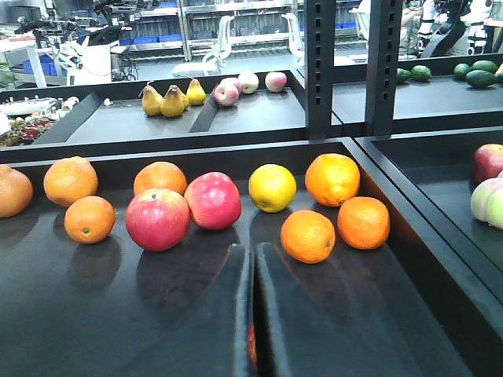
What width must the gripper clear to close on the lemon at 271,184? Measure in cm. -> 8.1 centimetres
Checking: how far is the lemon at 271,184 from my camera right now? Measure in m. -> 0.660 metres
